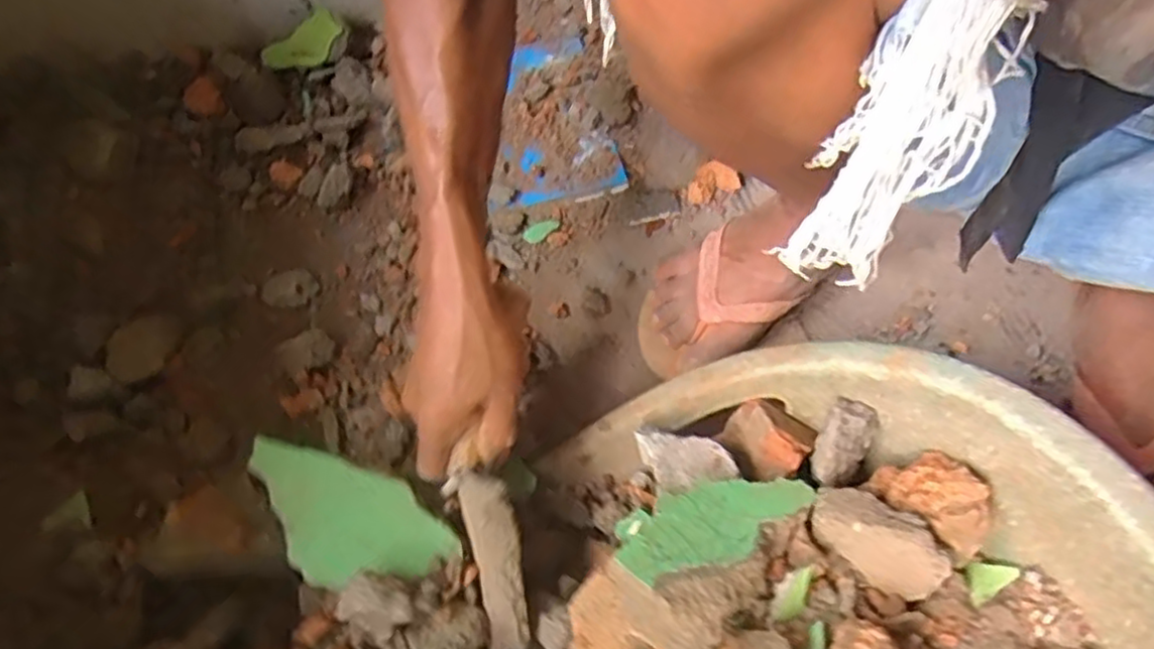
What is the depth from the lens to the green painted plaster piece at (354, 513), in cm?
43.7
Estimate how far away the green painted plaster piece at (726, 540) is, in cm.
40.9
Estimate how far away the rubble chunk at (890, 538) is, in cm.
41.6
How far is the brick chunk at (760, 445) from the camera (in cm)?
47.1
